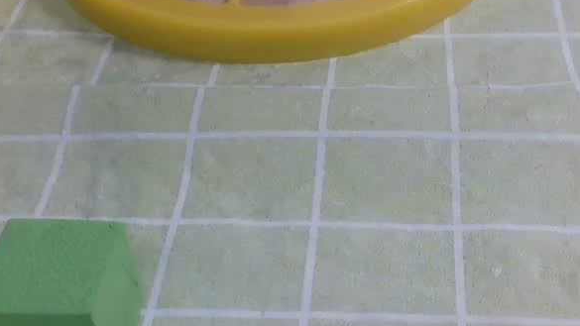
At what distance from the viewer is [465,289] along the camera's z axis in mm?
276

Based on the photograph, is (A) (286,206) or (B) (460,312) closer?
(B) (460,312)

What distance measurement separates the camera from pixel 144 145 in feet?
1.11

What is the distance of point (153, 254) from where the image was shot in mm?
297

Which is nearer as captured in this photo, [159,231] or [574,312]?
[574,312]

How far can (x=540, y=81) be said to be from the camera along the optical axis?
0.36 meters

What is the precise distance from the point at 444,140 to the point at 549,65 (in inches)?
2.74

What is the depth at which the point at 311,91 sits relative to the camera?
0.35 metres

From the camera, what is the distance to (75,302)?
0.24 m

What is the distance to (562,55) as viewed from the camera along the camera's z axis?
0.37 metres

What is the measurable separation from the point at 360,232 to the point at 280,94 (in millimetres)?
79

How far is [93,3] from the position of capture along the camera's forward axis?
1.306 ft

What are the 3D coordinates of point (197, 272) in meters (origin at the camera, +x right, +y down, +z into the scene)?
(-0.030, 0.036, 0.290)

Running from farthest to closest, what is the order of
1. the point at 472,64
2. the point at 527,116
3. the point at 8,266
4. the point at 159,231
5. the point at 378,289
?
the point at 472,64 → the point at 527,116 → the point at 159,231 → the point at 378,289 → the point at 8,266

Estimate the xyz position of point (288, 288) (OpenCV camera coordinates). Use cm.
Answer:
(-0.1, 4.0, 28.2)

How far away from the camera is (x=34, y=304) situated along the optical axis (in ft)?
0.78

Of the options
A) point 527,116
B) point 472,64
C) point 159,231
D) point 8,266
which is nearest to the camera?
point 8,266

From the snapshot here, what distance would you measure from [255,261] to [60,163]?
90mm

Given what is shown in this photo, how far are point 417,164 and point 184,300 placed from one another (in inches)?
3.82

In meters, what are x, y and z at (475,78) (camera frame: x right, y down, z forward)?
(0.075, -0.034, 0.361)

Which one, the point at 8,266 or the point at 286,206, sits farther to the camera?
the point at 286,206

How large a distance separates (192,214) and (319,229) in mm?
45

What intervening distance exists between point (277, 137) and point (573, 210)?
0.359 feet
